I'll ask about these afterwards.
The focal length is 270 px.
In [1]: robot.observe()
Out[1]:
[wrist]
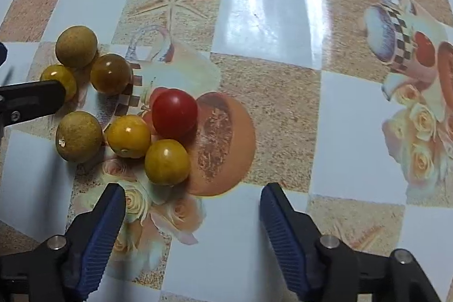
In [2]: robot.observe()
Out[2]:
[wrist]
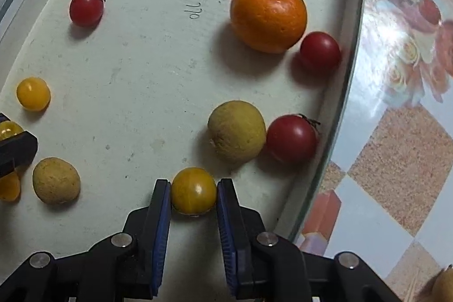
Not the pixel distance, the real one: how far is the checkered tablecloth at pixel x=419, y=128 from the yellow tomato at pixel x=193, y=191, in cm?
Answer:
13.5 cm
